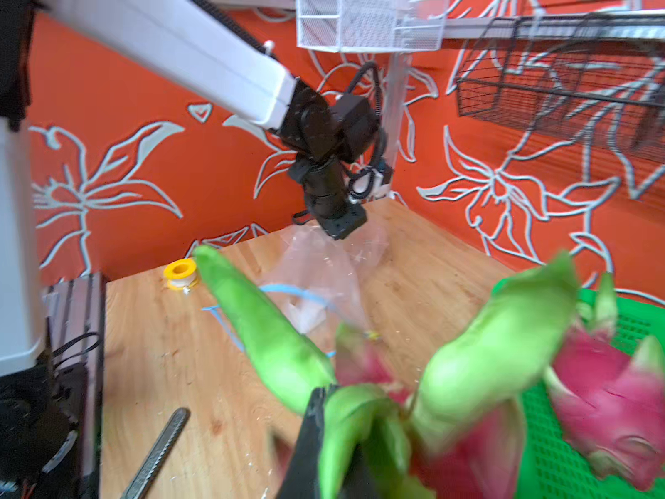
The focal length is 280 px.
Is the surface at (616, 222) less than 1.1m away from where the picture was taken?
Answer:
yes
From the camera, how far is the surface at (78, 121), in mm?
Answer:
429mm
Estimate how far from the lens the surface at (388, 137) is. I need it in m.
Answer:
0.783m
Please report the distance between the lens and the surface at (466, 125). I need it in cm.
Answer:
62.1cm
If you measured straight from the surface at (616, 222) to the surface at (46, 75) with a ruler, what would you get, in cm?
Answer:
89.7cm
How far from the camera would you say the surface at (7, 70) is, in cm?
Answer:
17.2cm
